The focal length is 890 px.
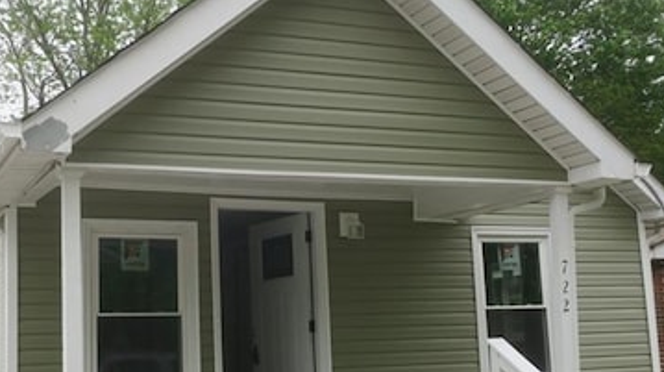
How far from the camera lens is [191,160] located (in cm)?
533

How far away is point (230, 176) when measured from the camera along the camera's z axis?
5.74 m

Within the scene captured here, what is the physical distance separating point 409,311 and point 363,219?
0.94m

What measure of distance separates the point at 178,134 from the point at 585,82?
22.3 metres

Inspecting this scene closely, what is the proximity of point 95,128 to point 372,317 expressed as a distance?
143 inches

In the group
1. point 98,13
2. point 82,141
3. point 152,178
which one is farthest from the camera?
point 98,13

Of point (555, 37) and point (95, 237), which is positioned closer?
point (95, 237)

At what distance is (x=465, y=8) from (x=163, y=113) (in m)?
2.19

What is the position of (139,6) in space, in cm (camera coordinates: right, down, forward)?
(-530, -494, 2448)

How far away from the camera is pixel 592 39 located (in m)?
26.4

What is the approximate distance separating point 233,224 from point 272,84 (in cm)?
352

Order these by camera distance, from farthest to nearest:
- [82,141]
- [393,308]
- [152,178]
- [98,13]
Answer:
1. [98,13]
2. [393,308]
3. [152,178]
4. [82,141]

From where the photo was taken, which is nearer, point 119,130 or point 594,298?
point 119,130

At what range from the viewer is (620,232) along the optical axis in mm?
9522

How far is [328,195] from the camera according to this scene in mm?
7859

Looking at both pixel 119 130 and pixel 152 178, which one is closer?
pixel 119 130

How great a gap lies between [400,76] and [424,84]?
19cm

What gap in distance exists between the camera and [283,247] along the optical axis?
27.0ft

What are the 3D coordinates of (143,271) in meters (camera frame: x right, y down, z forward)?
(-1.51, 0.68, 7.03)

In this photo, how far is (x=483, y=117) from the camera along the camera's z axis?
6.38m

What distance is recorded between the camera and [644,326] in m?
9.47

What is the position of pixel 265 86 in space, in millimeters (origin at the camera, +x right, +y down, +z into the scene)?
(-423, -629, 5651)

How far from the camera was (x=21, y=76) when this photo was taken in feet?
81.9
